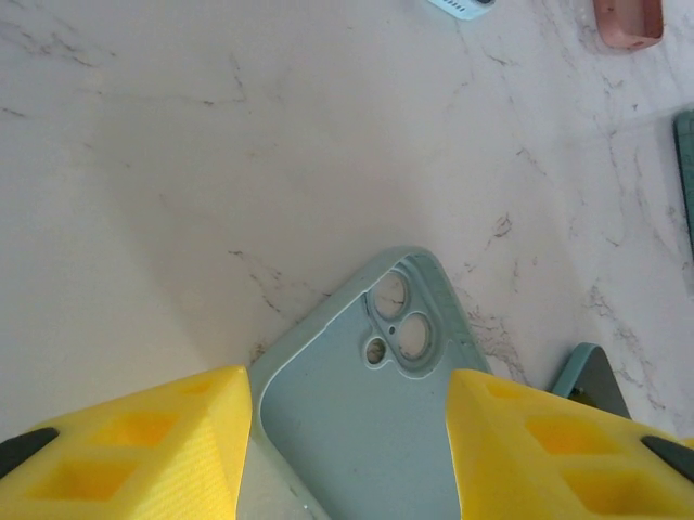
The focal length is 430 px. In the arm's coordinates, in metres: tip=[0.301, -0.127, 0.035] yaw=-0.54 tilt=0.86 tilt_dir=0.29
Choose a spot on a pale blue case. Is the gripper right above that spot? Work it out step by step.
Pale blue case: at (350, 428)
Going straight down, the gripper lands at: (295, 373)
Gap right in the image ≈ 0.020 m
Gap up in the image ≈ -0.017 m
Image right, in the arm's axes = (cos(yaw), sin(yaw)) = (cos(-0.54), sin(-0.54)) = (0.858, -0.514)
Image up, in the arm's axes = (-sin(yaw), cos(yaw)) = (0.514, 0.858)
Move = gap right × image right + gap up × image up = 0.020 × (0.858, -0.514) + (-0.017) × (0.514, 0.858) = (0.008, -0.025) m
New position = tip + move = (0.301, -0.127) + (0.008, -0.025) = (0.309, -0.152) m
Length of the move = √(0.008² + (-0.025)²) = 0.026 m
Lined up (within 0.02 m)? 0.026 ≥ 0.02, so no
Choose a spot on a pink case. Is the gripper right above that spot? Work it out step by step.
Pink case: at (640, 26)
Going straight down, the gripper lands at: (295, 373)
Gap right in the image ≈ 0.244 m
Gap up in the image ≈ 0.193 m
Image right, in the arm's axes = (cos(yaw), sin(yaw)) = (cos(-0.54), sin(-0.54)) = (0.858, -0.514)
Image up, in the arm's axes = (-sin(yaw), cos(yaw)) = (0.514, 0.858)
Move = gap right × image right + gap up × image up = 0.244 × (0.858, -0.514) + 0.193 × (0.514, 0.858) = (0.309, 0.040) m
New position = tip + move = (0.301, -0.127) + (0.309, 0.040) = (0.610, -0.087) m
Length of the move = √(0.309² + 0.040²) = 0.312 m
Lined up (within 0.02 m)? 0.312 ≥ 0.02, so no
